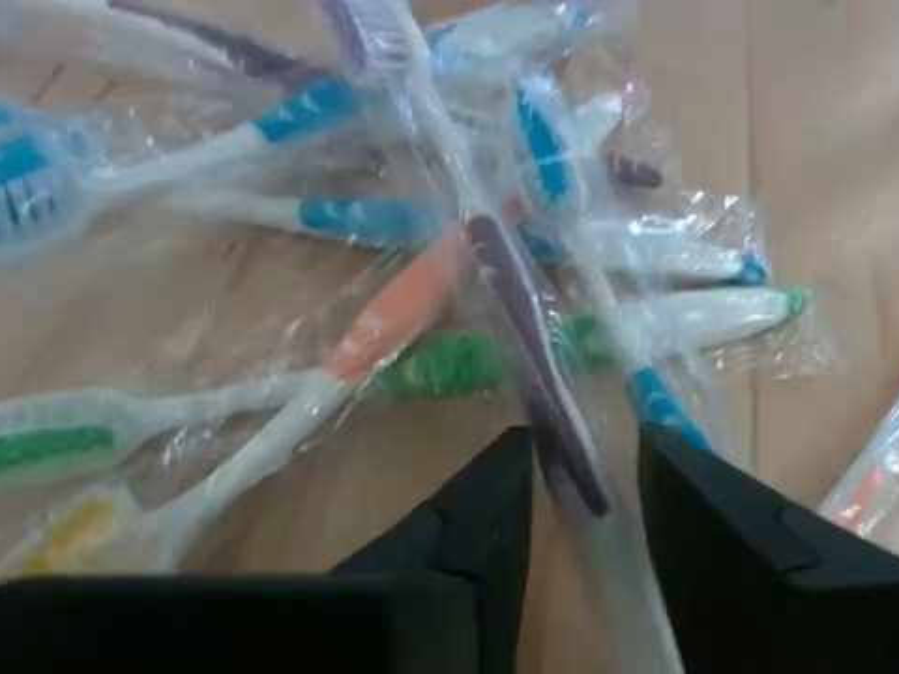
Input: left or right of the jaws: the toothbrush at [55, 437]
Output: Left.
